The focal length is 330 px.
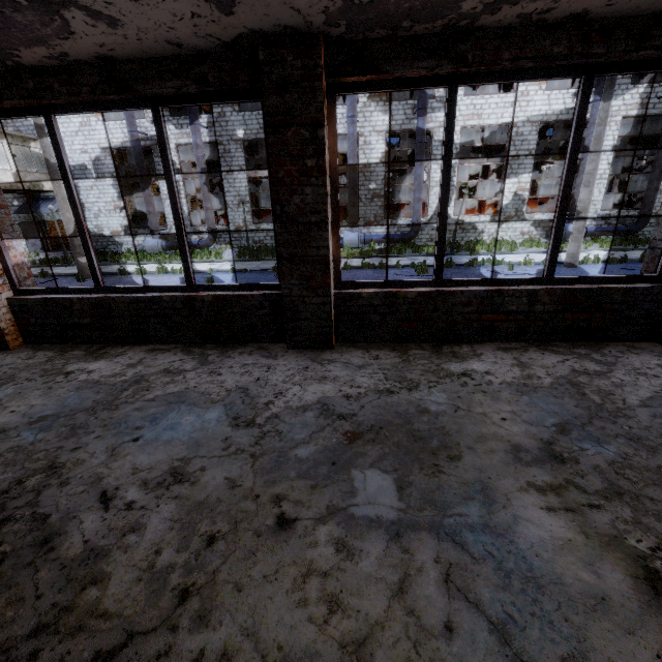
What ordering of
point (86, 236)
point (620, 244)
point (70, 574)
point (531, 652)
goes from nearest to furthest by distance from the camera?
point (531, 652) → point (70, 574) → point (86, 236) → point (620, 244)

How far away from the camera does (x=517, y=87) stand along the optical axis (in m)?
19.0

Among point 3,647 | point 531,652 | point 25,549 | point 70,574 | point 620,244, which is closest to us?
point 531,652

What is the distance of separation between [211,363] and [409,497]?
9.10 feet

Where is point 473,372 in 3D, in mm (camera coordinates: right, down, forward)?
(1506, 443, 3504)

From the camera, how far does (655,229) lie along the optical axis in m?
4.01

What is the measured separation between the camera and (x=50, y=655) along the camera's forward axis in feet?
4.59

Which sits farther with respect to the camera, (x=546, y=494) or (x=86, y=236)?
(x=86, y=236)

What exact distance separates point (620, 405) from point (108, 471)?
13.6 ft

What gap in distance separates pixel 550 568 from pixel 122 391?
12.3 feet

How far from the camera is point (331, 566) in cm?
170

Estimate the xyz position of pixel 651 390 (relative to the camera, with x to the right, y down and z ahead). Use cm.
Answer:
(296, 55, 306)

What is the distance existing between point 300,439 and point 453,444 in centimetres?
117

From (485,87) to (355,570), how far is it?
1290 inches

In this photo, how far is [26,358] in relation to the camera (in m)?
4.33

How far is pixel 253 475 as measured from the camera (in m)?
2.29

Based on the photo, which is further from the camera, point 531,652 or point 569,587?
point 569,587

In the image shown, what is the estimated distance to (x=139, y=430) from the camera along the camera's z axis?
2.81 meters

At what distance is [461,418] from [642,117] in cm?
2693

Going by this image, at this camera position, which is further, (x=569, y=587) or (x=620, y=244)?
(x=620, y=244)

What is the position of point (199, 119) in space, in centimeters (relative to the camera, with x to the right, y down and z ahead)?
(-831, -1333, 2086)

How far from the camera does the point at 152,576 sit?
1685mm

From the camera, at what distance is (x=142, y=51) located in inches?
128
